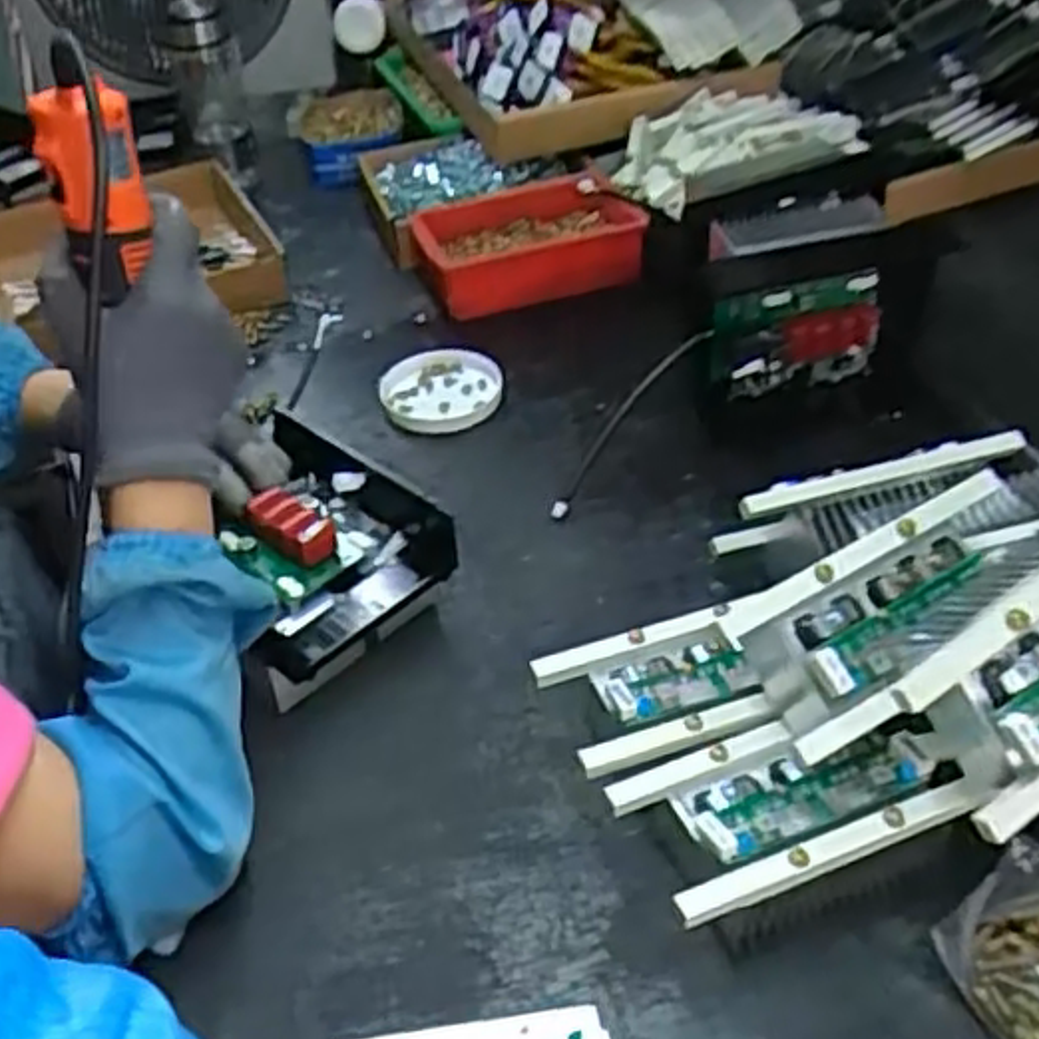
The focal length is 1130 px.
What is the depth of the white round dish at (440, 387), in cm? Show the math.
Edges: (377, 390), (503, 390)
Actual size ≈ 10.6 cm
Size in the image = 503 - 377 = 126 px
Depth = focal length · actual size / size in the image = 1130 · 10.6 / 126 = 95.1 cm
